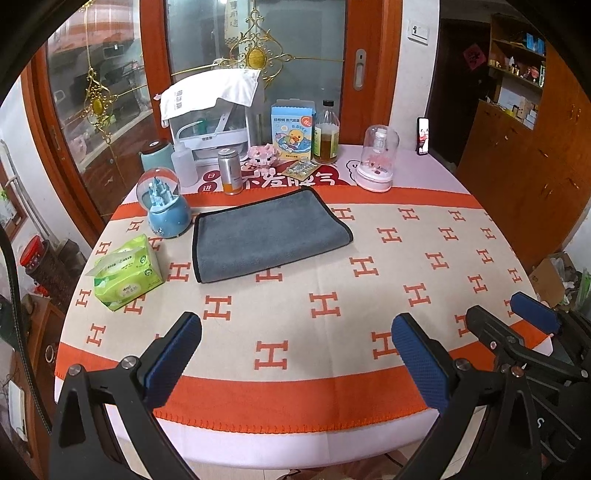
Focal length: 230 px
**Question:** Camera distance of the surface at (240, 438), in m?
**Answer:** I'd estimate 0.217 m.

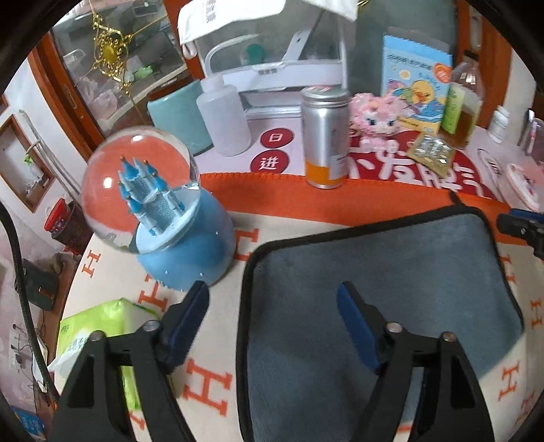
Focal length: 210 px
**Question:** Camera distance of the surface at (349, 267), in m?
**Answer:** I'd estimate 0.175 m.

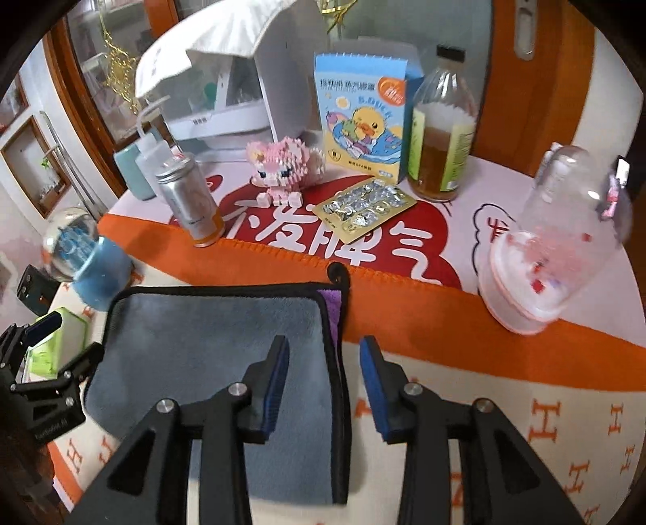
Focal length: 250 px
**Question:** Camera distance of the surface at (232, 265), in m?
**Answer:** I'd estimate 0.268 m.

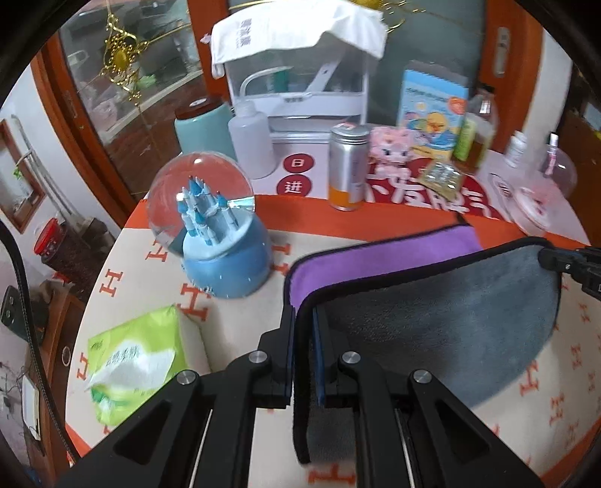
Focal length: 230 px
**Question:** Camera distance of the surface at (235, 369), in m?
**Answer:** I'd estimate 0.070 m.

